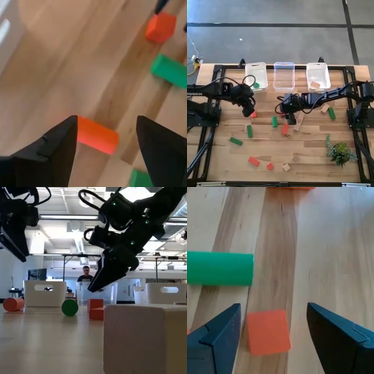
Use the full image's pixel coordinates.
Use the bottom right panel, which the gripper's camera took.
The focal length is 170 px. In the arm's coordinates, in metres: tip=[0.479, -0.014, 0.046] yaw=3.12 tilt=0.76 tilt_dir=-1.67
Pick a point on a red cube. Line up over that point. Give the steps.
Red cube: at (268, 331)
Spot straight below the gripper: (270, 316)
Offset right in the image ≈ -0.002 m
Offset up in the image ≈ -0.011 m
Image right, in the arm's axes = (cos(yaw), sin(yaw)) = (cos(3.12), sin(3.12)) = (-1.000, 0.022)
Image up, in the arm's axes = (-sin(yaw), cos(yaw)) = (-0.022, -1.000)
Move = offset right × image right + offset up × image up = -0.002 × (-1.000, 0.022) + (-0.011) × (-0.022, -1.000) = (0.002, 0.011) m
Target = tip + move = (0.479, -0.014) + (0.002, 0.011) = (0.481, -0.003) m
Length of the move = √(0.002² + 0.011²) = 0.011 m
Lined up before moving (within 0.02 m)? 0.011 < 0.02, so yes
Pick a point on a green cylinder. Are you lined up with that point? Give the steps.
Green cylinder: at (216, 268)
Spot straight below the gripper: (270, 316)
Offset right in the image ≈ -0.046 m
Offset up in the image ≈ 0.040 m
Image right, in the arm's axes = (cos(yaw), sin(yaw)) = (cos(3.12), sin(3.12)) = (-1.000, 0.022)
Image up, in the arm's axes = (-sin(yaw), cos(yaw)) = (-0.022, -1.000)
Move = offset right × image right + offset up × image up = -0.046 × (-1.000, 0.022) + 0.040 × (-0.022, -1.000) = (0.045, -0.041) m
Target = tip + move = (0.479, -0.014) + (0.045, -0.041) = (0.524, -0.055) m
Length of the move = √(0.045² + (-0.041)²) = 0.061 m
Lined up (within 0.02 m)? 0.061 ≥ 0.02, so no
